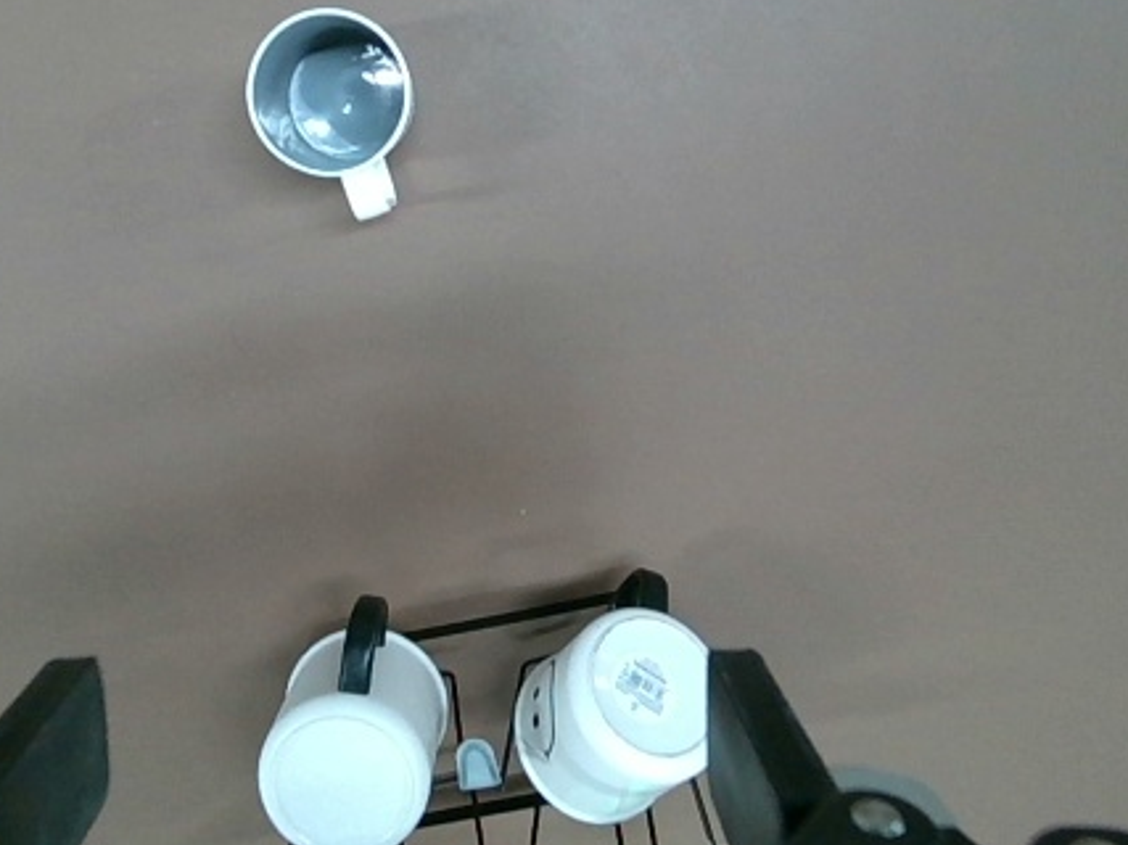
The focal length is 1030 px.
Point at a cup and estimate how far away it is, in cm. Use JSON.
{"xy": [611, 716], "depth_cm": 50.2}
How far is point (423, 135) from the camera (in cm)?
60.7
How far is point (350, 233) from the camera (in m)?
0.616
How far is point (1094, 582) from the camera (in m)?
0.639
